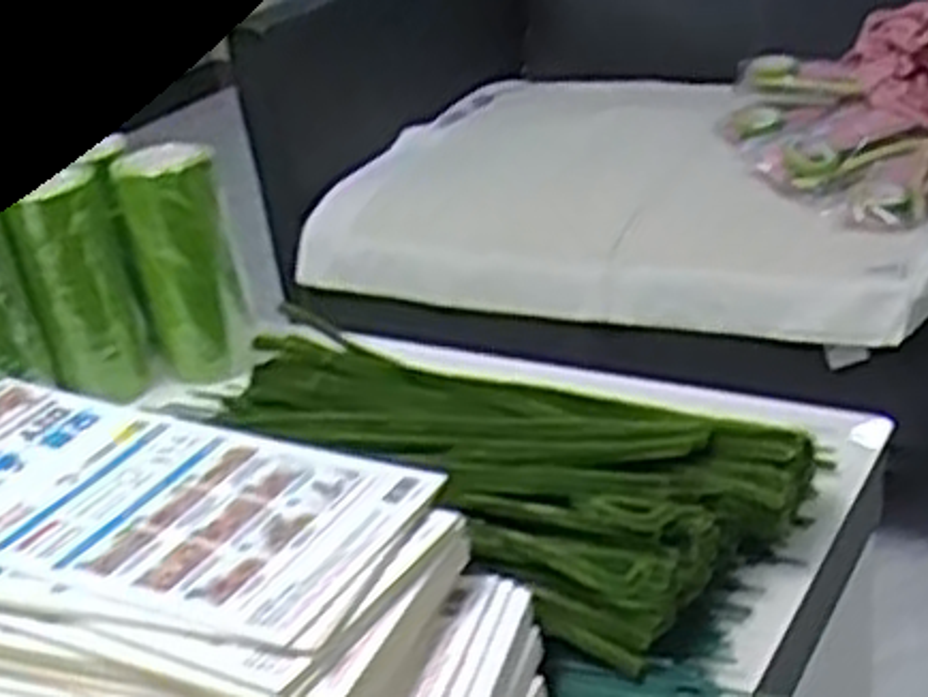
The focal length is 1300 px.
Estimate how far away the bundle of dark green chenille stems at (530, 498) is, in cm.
66.1
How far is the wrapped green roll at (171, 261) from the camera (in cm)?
83.6
